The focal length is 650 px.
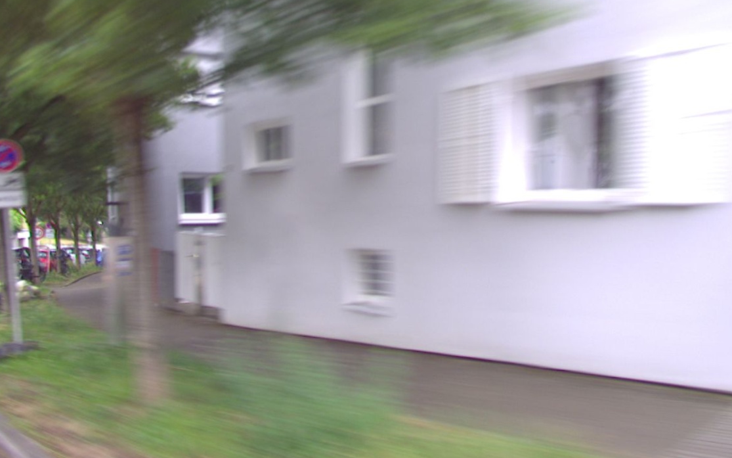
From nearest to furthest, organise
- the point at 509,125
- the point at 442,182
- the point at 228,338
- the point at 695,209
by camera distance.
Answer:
the point at 695,209 < the point at 509,125 < the point at 442,182 < the point at 228,338

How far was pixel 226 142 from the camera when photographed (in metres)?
11.2

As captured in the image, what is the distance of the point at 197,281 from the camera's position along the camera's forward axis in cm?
1302

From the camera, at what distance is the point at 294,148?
960 cm

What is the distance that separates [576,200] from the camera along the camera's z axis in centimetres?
621

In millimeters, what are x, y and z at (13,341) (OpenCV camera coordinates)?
(-5626, 1747, 10702)

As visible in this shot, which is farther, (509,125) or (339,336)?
(339,336)

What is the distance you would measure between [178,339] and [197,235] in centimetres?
382

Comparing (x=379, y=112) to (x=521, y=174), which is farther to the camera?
(x=379, y=112)

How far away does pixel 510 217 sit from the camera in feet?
21.7

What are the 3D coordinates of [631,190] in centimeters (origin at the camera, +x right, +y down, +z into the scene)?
(238, -33, 578)

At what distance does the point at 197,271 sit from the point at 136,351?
422cm

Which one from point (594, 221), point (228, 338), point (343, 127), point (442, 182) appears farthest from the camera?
point (228, 338)

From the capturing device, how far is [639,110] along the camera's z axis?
546cm

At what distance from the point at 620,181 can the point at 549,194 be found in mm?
725

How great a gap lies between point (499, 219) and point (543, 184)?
0.56m

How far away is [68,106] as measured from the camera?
10.6m

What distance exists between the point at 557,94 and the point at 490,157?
89 centimetres

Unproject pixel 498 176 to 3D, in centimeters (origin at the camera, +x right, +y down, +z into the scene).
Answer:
(136, -52, 668)

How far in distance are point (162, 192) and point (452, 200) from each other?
10668mm

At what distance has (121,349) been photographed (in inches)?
350

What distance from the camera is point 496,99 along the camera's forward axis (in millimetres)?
6668

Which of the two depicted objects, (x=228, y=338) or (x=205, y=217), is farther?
(x=205, y=217)
